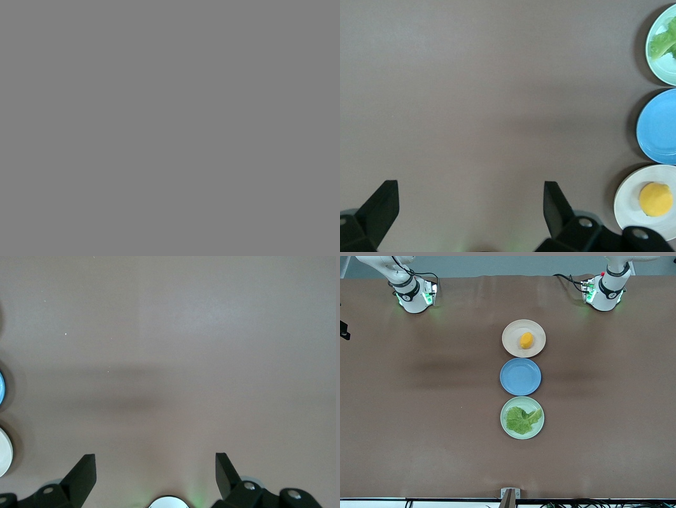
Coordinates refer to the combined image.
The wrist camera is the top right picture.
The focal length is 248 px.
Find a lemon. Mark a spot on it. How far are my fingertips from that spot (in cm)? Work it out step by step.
Where the fingertips would meet: pixel (471, 195), depth ≈ 16.4 cm
Lemon: pixel (655, 198), depth ≈ 63.3 cm
Ahead = object depth - fingertip depth = 63.3 - 16.4 = 46.9 cm
Right of the fingertips ≈ 44.7 cm
Down from the fingertips ≈ 18.7 cm
Straight-line distance = sqrt(ahead^2 + right^2 + down^2) = sqrt(46.9^2 + 44.7^2 + 18.7^2) = 67.4 cm
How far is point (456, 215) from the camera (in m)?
0.687
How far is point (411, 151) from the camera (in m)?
0.654
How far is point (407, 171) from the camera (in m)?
0.665
